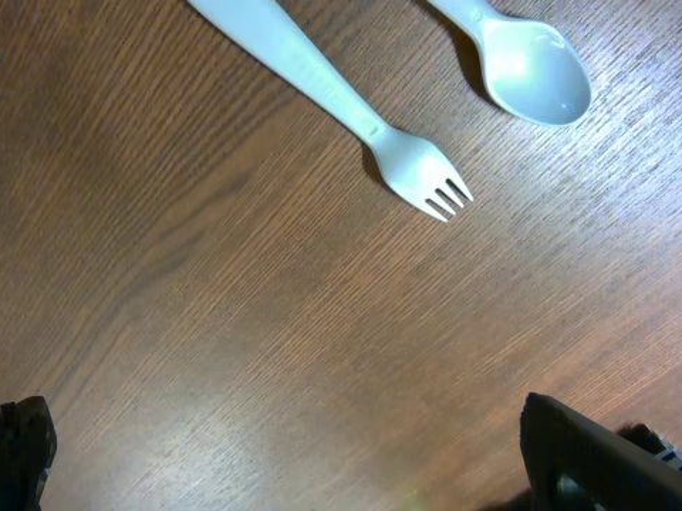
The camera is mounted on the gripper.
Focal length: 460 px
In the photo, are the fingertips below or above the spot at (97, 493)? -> Above
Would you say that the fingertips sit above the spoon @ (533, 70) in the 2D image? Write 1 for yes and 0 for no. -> 0
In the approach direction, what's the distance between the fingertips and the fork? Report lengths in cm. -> 12.6 centimetres
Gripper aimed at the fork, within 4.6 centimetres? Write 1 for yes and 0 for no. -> 0
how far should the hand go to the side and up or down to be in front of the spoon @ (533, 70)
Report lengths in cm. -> Right by 10.4 centimetres, up by 6.2 centimetres
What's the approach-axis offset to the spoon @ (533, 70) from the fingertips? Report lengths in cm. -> 12.9 centimetres
